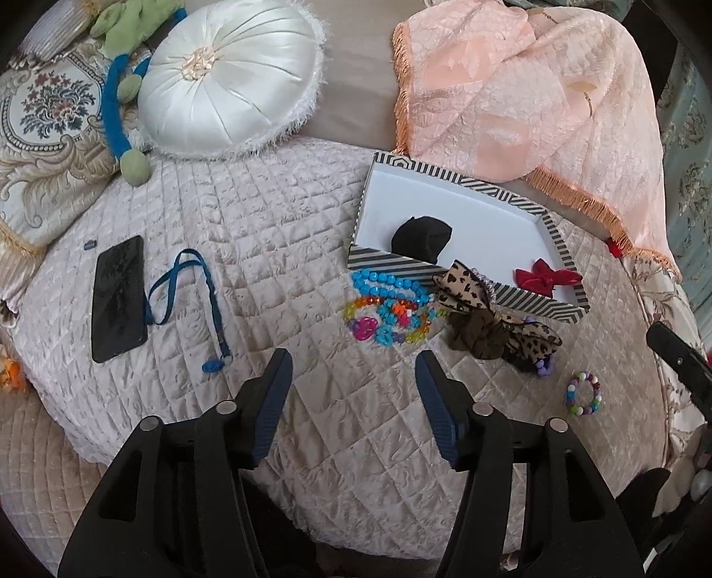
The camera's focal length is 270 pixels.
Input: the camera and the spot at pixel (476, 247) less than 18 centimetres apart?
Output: No.
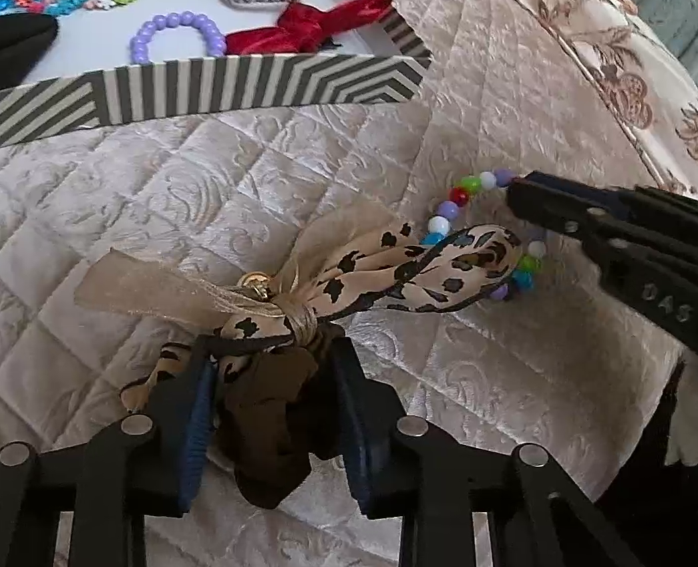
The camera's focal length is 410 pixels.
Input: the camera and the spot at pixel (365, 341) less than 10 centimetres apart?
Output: No.
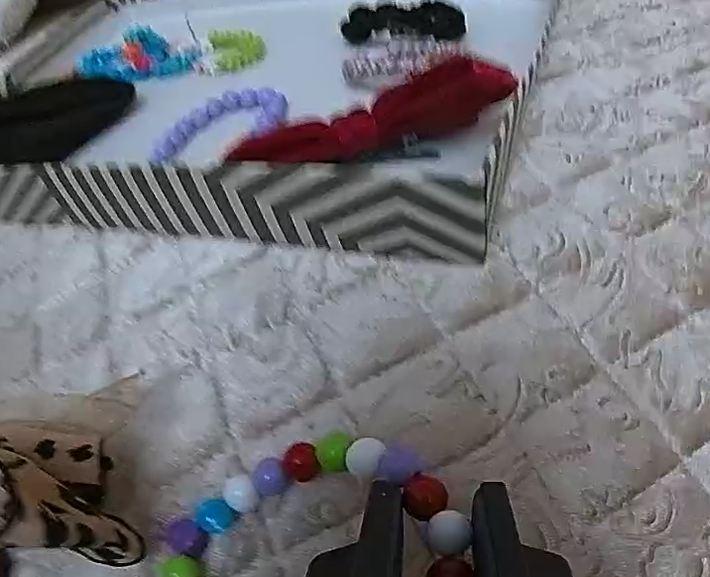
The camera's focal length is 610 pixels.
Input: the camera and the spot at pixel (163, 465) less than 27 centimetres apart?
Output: Yes.
